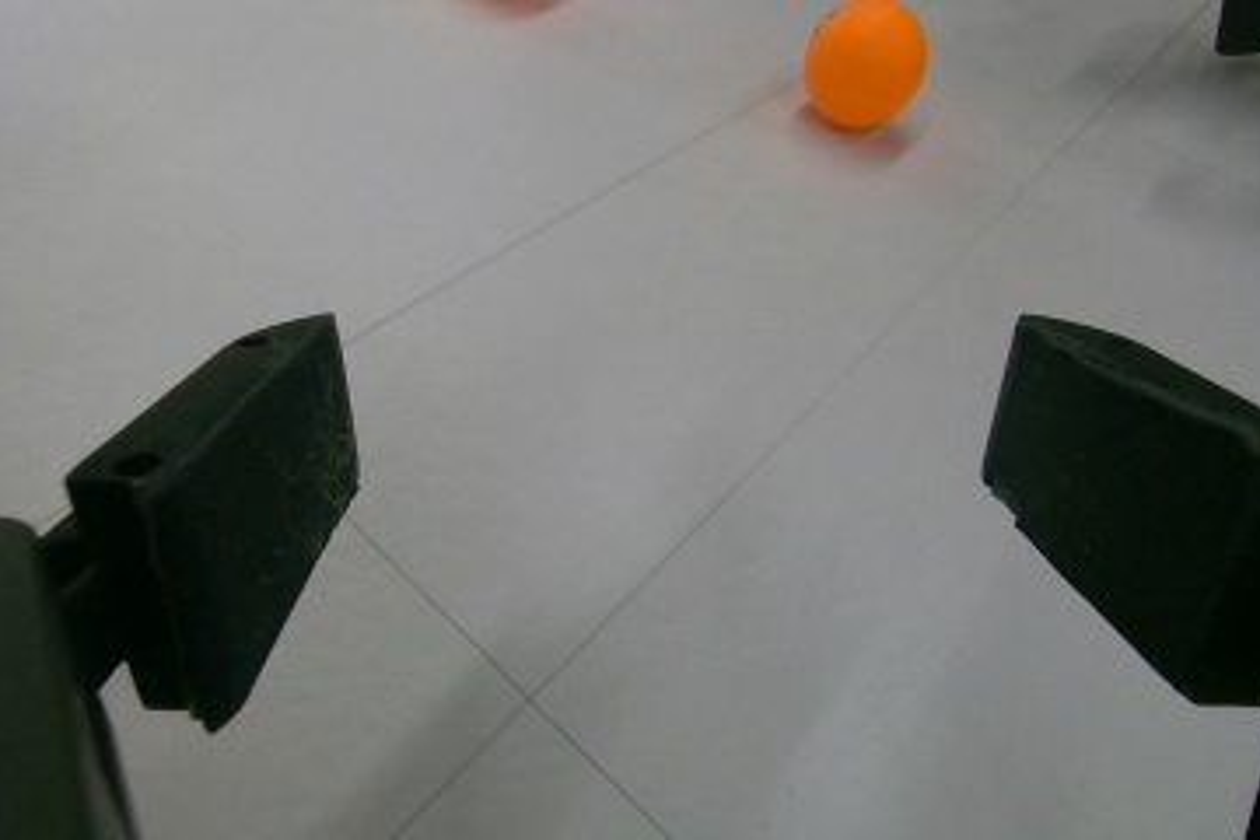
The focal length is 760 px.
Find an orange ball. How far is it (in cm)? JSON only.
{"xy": [866, 43], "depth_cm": 23.9}
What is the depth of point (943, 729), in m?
0.140
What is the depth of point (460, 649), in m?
0.139
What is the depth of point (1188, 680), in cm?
7.0
